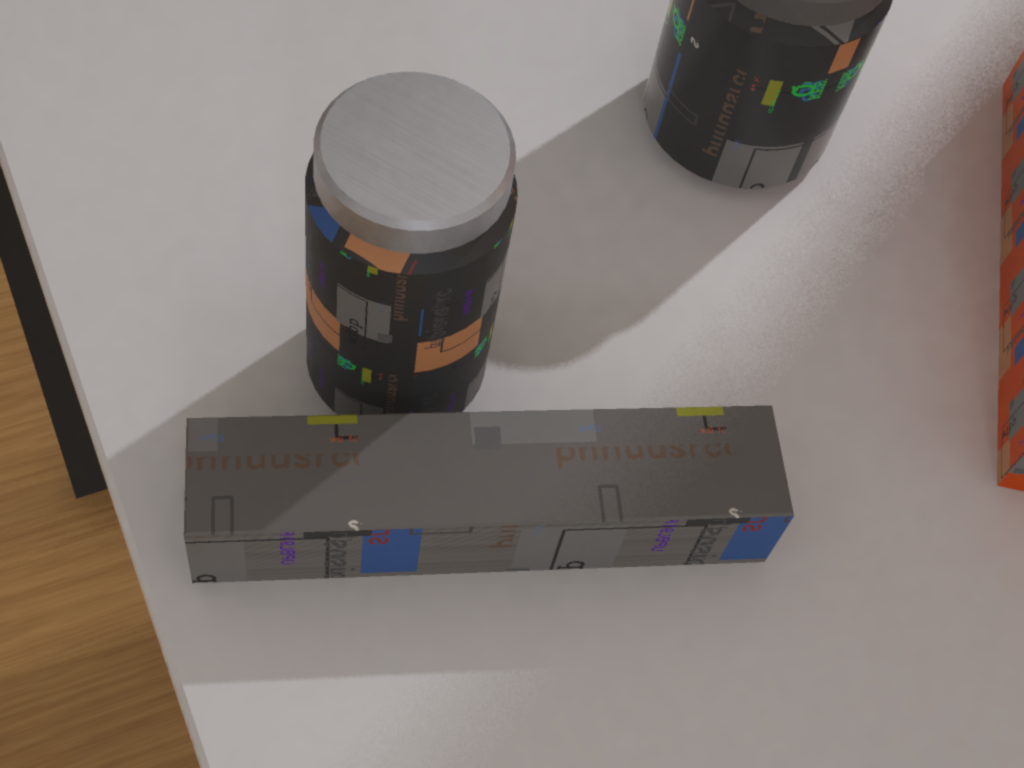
The spot at pixel (478,136) is how far from the camera?
A. 84.9 cm
B. 43.4 cm

B

What's the distance from my viewpoint to the box at (481,492)?
A. 24.4 cm
B. 176.3 cm
C. 47.1 cm
D. 91.1 cm

C

I'd like the distance from the camera to the spot at pixel (677,767).
A. 47.3 cm
B. 26.0 cm
C. 14.2 cm

A

the depth at the jar at (406,243)?
A. 27.0 cm
B. 42.3 cm

B

What's the depth of the spot at pixel (792,591) in this frame?
A. 101.1 cm
B. 71.7 cm
C. 50.9 cm

C

what depth is the spot at pixel (41,589) at
A. 250.1 cm
B. 130.0 cm
C. 67.5 cm

B

